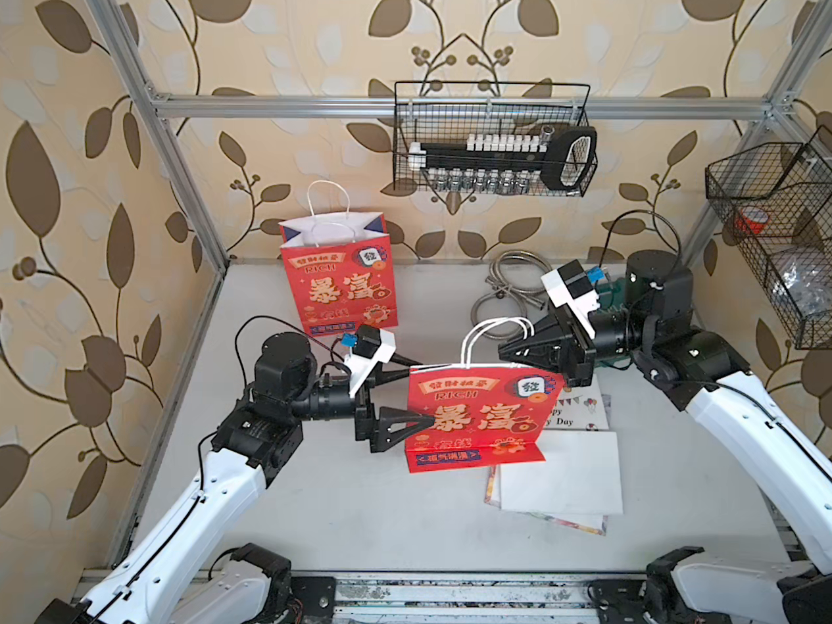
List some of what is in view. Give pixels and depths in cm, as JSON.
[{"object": "floral painted paper bag", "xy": [596, 523], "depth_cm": 83.2}, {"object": "black socket set holder", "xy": [565, 158], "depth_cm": 85.2}, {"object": "aluminium base rail", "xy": [391, 623], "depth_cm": 74.0}, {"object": "clear plastic bag", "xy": [804, 287], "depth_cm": 71.3}]
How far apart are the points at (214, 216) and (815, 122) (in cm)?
123.7
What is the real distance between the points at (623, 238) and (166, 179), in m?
1.064
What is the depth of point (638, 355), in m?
0.549
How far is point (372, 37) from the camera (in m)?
0.849
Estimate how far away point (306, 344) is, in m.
0.578
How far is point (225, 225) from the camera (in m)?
1.187
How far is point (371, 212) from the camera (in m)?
0.949
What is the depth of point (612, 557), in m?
0.812
